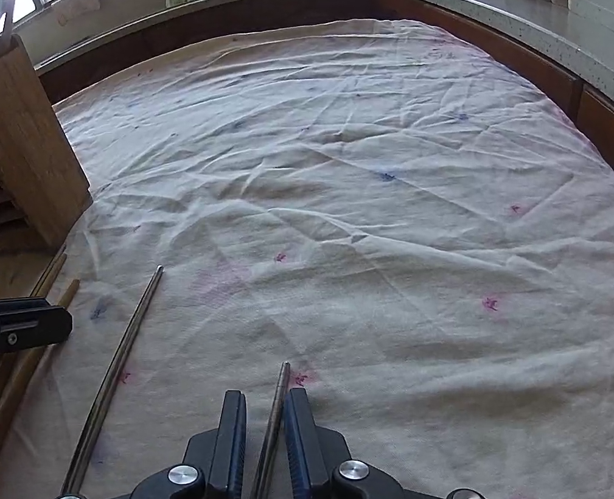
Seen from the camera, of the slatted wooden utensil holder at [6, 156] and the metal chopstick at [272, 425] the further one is the slatted wooden utensil holder.
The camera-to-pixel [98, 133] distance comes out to 35 cm.
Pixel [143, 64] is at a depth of 44 cm.
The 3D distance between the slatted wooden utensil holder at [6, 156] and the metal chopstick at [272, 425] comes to 21 cm.
